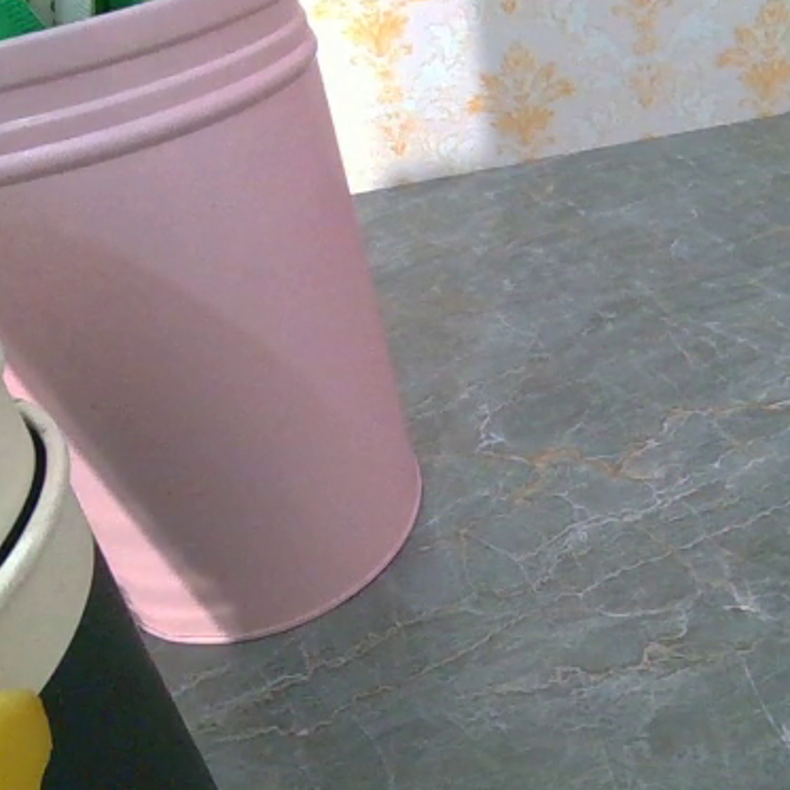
Query: Can you tell me the distance from the gripper's fingers to the pink cup at (183, 327)? In cm, please.
Result: Roughly 11.5 centimeters.
